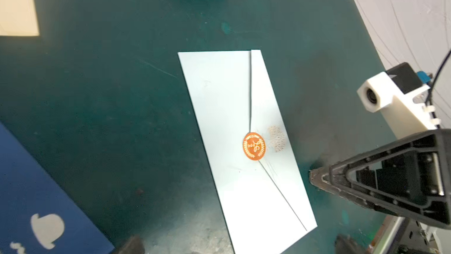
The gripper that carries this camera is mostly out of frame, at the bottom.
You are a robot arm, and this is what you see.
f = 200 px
Along the gripper's pointing direction, would the round orange seal lie beyond a 300 mm advance?
A. Yes B. No

B

Range to the envelope at (257, 180)?
A. 993 mm B. 462 mm C. 2135 mm D. 215 mm

D

Is the round orange seal left or right of the robot hand?
A. right B. left

A

In this wrist-cam shot, is the envelope at (257, 180) right of the fingers?
A. No B. Yes

B

